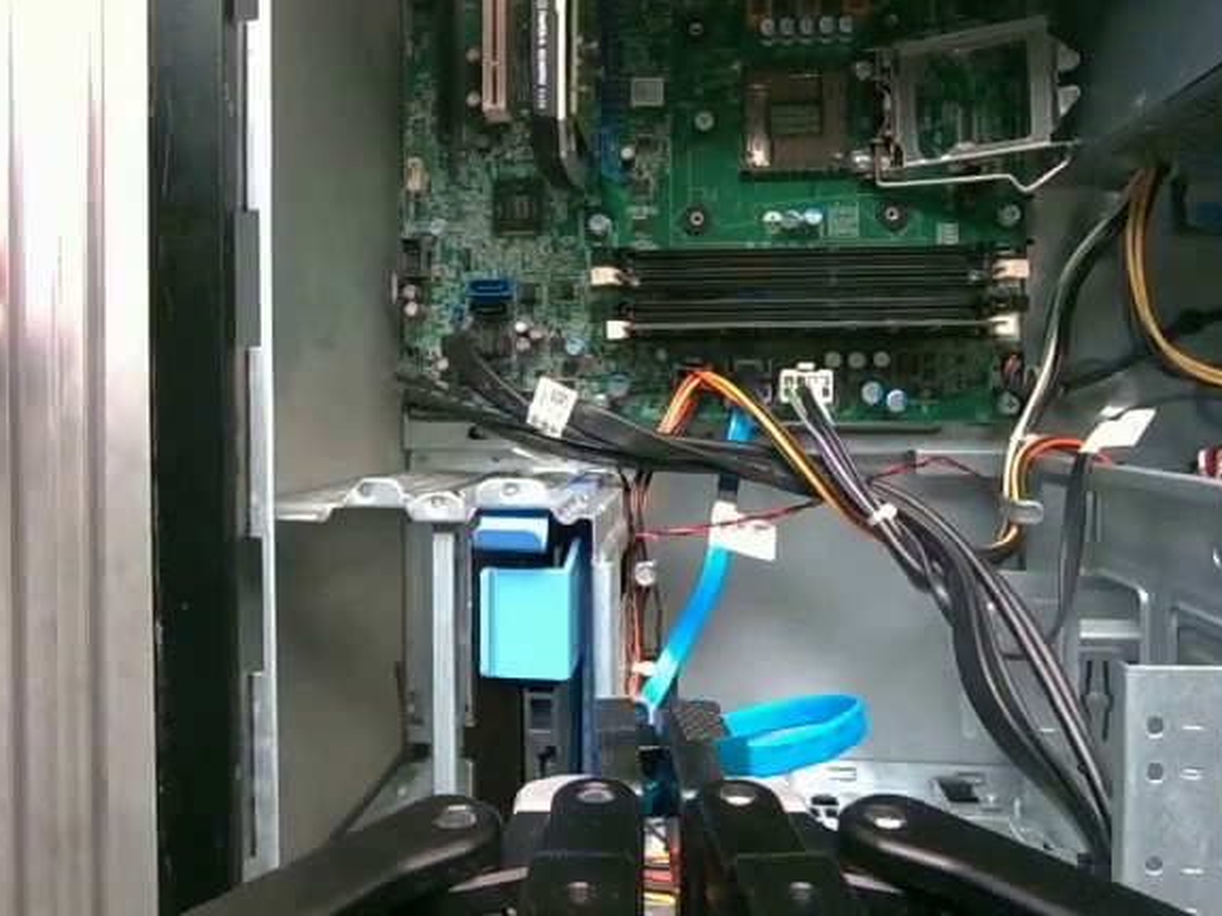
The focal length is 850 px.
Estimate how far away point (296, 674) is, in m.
0.258
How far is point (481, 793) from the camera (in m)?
0.207
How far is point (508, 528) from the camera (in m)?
0.195
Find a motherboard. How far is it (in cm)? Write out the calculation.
Location: (736, 134)
Endpoints: (406, 151), (1061, 161)
Apparent size = sqrt((1061 - 406)^2 + (161 - 151)^2) = 655 px
True size: about 24.7 cm
Distance = focal length * true size / apparent size = 850 * 24.7 / 655 = 32.1 cm
